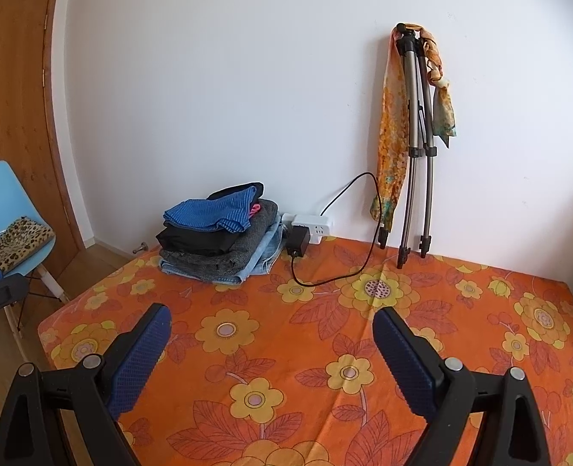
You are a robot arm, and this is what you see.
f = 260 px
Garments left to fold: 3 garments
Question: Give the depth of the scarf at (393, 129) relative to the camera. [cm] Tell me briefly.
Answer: Looks like 47.9 cm.

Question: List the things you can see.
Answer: I can see a flowered orange cloth, a stack of folded clothes, a white power strip with a black adapter and cord, a tripod with a scarf on it, a blue chair and a wooden door.

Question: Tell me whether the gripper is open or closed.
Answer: The gripper is open, with its two fingers spread wide apart.

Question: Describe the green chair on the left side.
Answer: The chair on the left is light blue rather than green, and a patterned item is resting on it.

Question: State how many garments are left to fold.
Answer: There are 3 garments left to fold.

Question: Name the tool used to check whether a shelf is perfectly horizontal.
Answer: A spirit level

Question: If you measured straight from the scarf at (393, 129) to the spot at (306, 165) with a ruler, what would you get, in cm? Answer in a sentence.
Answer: That's roughly 23.9 cm.

